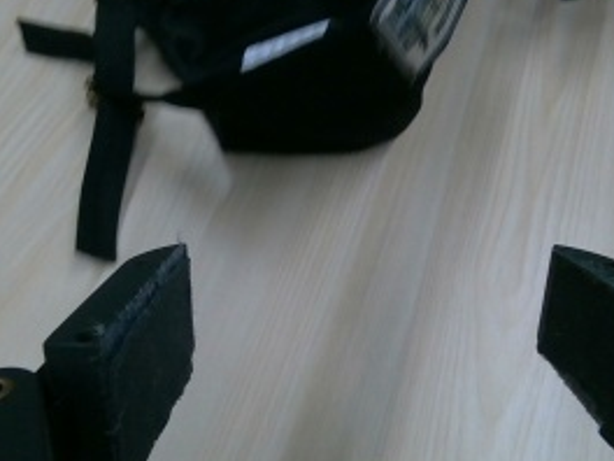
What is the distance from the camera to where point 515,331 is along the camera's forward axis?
196 millimetres

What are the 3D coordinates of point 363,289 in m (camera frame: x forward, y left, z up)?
(0.205, -0.023, -0.024)

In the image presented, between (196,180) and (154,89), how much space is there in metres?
0.061

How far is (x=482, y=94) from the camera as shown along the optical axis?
0.258m

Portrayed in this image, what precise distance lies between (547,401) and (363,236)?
9.6 centimetres

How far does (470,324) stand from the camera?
7.78 inches

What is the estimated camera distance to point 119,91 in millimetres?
230

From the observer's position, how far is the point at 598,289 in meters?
0.082

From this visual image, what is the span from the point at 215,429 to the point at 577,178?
0.194m

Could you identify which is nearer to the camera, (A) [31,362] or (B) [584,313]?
(B) [584,313]

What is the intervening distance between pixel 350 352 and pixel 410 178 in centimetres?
8.7

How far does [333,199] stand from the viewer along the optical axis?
0.226 m

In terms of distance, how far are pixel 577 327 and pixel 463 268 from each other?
0.124 meters

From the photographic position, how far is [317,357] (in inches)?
7.53

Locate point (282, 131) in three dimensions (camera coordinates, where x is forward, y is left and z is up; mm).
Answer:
(226, 11, 44)

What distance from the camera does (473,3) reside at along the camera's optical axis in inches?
11.57

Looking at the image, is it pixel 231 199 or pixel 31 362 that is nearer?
pixel 31 362

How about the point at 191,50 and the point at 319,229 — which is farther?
the point at 191,50

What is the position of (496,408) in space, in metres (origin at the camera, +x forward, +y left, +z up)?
(0.182, -0.070, -0.066)

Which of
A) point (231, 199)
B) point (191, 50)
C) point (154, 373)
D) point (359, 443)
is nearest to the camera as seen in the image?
point (154, 373)

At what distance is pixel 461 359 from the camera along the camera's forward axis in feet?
0.626

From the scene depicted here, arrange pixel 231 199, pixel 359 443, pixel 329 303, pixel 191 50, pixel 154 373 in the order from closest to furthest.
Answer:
pixel 154 373 → pixel 359 443 → pixel 329 303 → pixel 231 199 → pixel 191 50

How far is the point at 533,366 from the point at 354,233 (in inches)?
3.48
